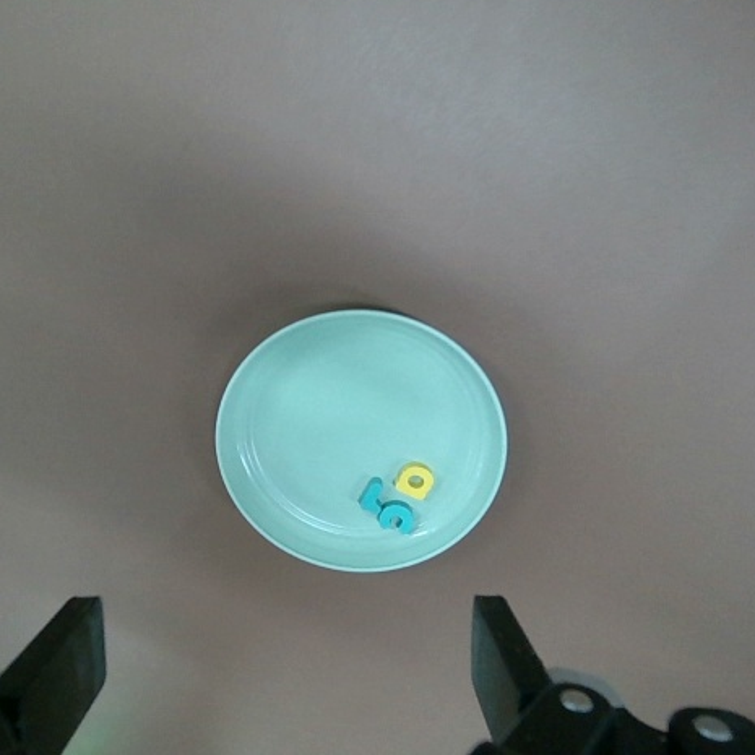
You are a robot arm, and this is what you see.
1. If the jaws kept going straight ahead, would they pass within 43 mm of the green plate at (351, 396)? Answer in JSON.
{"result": true}
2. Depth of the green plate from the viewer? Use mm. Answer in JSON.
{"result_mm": 439}
